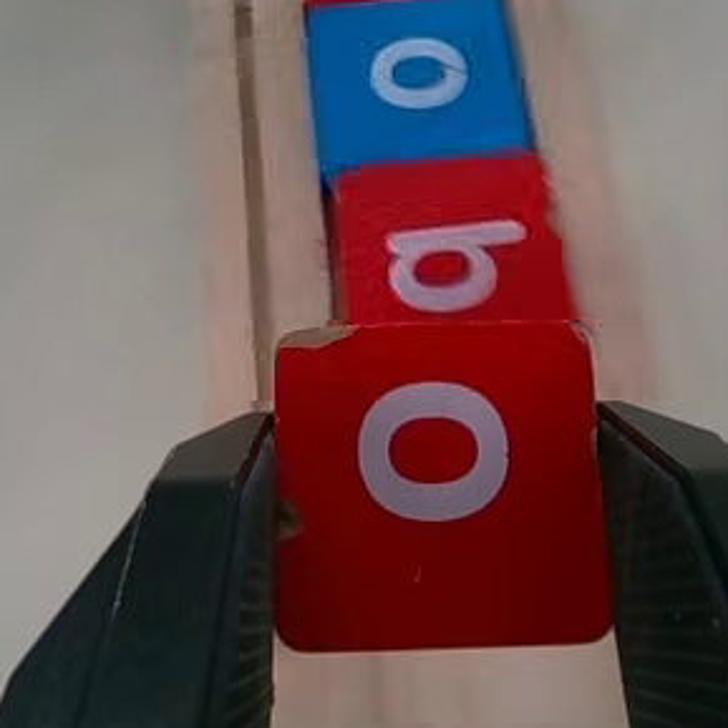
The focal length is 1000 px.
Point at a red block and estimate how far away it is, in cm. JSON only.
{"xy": [437, 442], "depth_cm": 9.4}
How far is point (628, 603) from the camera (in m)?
0.088
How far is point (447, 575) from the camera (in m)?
0.092
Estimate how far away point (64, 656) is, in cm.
6.6
